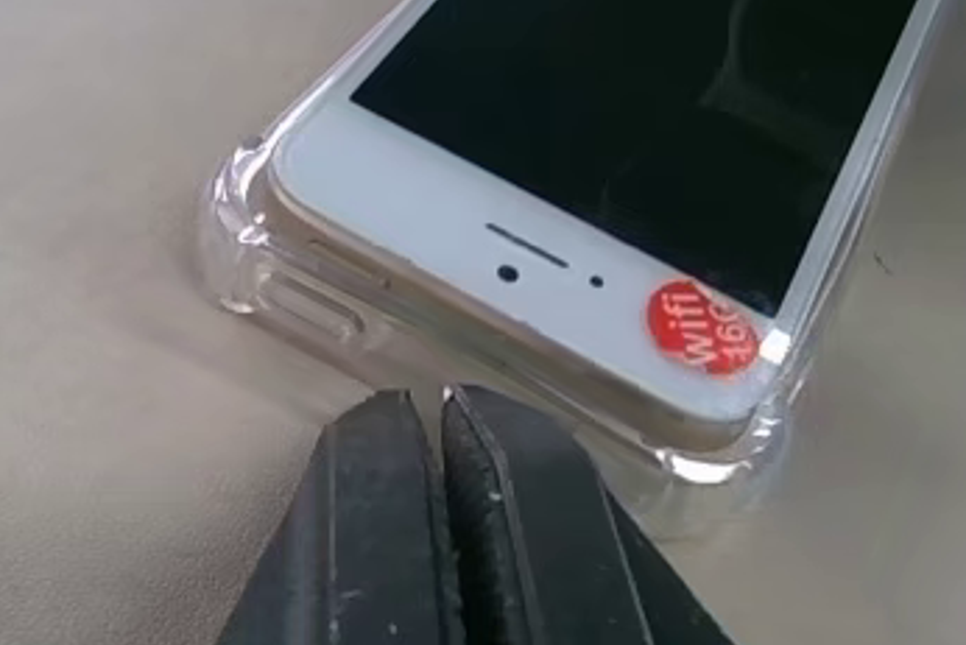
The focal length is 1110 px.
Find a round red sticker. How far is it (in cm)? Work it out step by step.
Position in the image: (702, 330)
Endpoints: (651, 299), (750, 363)
Size in the image = sqrt((750 - 651)**2 + (363 - 299)**2) = 118 px
Real size ~ 1.1 cm
Depth = focal length * real size / size in the image = 1110 * 1.1 / 118 = 10.3 cm
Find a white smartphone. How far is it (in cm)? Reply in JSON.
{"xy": [615, 129], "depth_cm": 12.2}
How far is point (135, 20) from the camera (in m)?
0.136
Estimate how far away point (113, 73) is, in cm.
13.1
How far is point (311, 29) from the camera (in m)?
0.140
